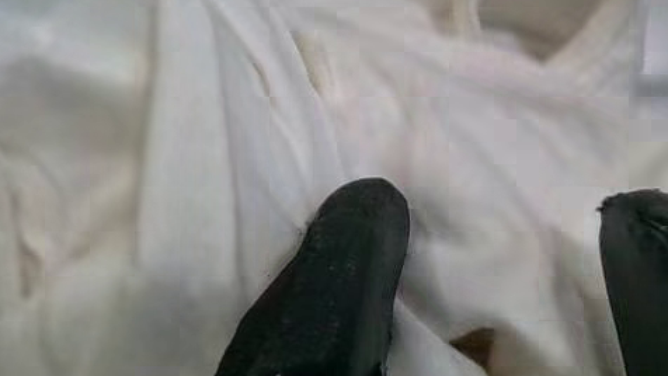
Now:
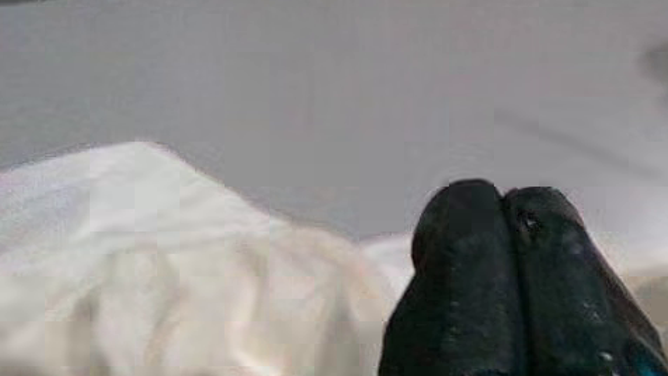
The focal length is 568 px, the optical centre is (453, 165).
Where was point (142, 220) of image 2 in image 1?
out of view
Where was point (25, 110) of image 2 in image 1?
out of view
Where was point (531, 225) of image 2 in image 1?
on the gripper
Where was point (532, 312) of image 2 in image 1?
on the gripper
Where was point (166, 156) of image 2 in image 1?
out of view
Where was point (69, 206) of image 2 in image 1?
out of view
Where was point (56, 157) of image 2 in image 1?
out of view
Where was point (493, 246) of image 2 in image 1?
on the gripper
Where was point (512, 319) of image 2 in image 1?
on the gripper
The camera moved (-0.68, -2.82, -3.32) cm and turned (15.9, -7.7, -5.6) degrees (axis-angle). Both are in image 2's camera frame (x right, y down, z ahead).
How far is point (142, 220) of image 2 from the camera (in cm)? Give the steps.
In image 1: out of view, so can't triangulate
Depth ≈ 26.1 cm
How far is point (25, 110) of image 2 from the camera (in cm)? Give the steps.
In image 1: out of view, so can't triangulate
Depth ≈ 34.5 cm
